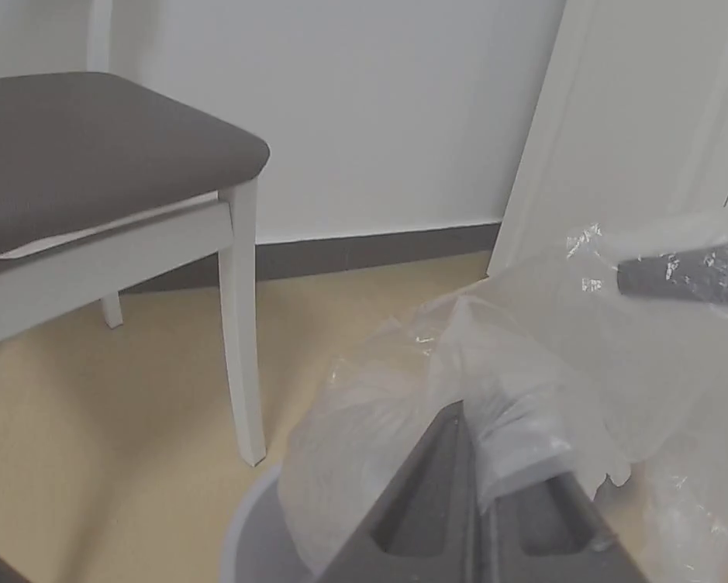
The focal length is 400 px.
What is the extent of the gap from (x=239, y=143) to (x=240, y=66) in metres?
0.419

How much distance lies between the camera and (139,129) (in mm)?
292

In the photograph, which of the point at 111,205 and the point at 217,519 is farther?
the point at 217,519

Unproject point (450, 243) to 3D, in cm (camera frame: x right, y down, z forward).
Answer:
(22.7, -12.6, 105.7)

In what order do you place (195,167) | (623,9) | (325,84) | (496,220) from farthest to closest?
(496,220) > (325,84) > (623,9) > (195,167)

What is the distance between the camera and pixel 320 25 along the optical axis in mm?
617

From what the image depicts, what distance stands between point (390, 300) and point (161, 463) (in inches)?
21.47

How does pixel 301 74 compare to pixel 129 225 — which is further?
pixel 301 74

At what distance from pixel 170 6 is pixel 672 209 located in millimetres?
831

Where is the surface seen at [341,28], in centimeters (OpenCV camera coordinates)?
(-6.3, -46.5, 63.2)

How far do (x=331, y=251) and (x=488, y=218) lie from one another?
0.459 metres

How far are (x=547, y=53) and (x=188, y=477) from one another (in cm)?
111.5

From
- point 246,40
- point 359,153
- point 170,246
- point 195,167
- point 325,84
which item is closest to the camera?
point 195,167

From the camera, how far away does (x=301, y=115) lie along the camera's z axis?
0.712 metres

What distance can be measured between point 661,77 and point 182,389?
87.3cm

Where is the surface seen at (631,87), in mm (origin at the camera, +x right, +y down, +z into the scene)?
(399, -302, 460)

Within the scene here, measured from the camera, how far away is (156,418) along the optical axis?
58.9cm

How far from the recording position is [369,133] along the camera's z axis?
78.4 cm

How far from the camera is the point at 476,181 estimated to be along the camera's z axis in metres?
0.970

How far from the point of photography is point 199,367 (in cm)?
68.2

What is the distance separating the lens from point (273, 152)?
2.414 ft

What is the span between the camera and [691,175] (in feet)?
1.351

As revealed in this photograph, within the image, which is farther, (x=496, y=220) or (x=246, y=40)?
(x=496, y=220)
